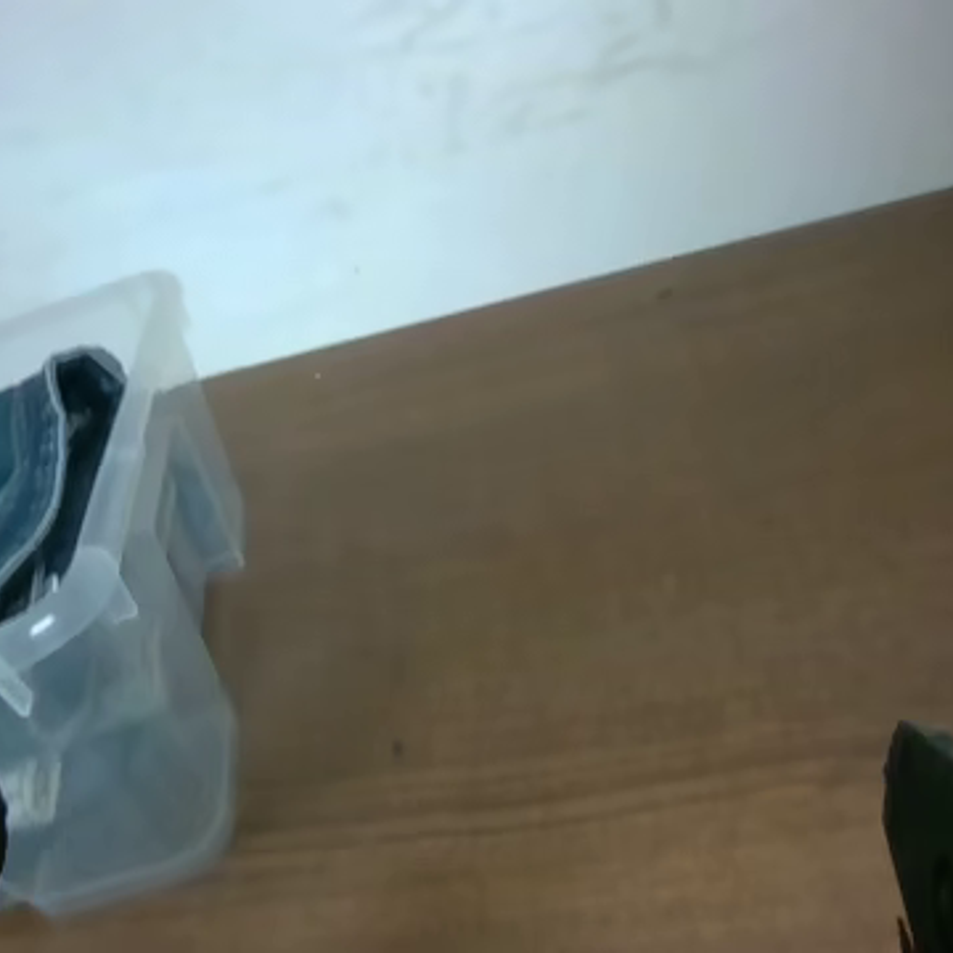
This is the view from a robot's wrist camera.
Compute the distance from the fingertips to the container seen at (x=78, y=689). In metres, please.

About 0.201 metres.

